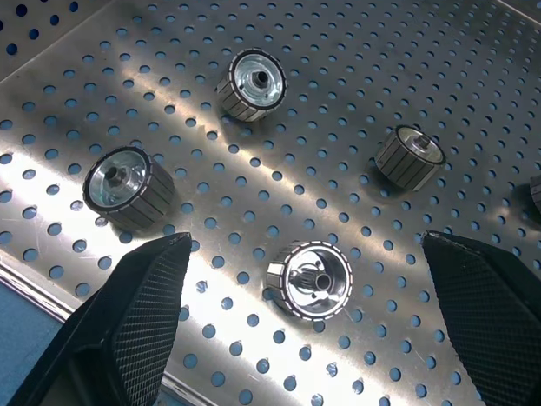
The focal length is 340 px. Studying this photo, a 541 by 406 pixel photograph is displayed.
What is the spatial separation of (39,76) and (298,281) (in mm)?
194

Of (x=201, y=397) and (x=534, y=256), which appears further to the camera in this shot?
(x=534, y=256)

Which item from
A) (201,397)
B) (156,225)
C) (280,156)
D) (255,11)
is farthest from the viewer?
(255,11)

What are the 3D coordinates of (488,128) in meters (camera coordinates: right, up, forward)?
(0.178, 0.061, 0.280)

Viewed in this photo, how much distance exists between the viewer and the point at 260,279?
18.9 centimetres

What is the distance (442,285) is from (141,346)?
3.05 inches

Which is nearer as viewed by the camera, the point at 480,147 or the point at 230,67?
the point at 230,67

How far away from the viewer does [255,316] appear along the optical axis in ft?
0.595

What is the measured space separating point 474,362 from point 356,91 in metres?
0.221

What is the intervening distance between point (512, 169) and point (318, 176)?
6.61 inches

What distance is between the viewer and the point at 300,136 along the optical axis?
23.4cm

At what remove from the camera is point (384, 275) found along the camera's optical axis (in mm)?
208

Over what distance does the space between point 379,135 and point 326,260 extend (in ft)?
0.395

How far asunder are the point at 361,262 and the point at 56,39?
236mm

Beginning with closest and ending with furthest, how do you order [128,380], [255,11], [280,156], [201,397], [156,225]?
[128,380], [201,397], [156,225], [280,156], [255,11]

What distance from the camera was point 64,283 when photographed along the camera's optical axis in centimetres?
16.3

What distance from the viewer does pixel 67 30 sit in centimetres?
21.8

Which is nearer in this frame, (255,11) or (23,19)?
(23,19)

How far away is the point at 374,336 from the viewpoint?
0.633ft

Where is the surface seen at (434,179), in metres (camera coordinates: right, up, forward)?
(0.117, 0.017, 0.246)

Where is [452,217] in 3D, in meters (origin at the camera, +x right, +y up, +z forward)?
(0.126, -0.010, 0.237)

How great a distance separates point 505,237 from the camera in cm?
24.2

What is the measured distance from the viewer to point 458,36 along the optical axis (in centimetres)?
32.0
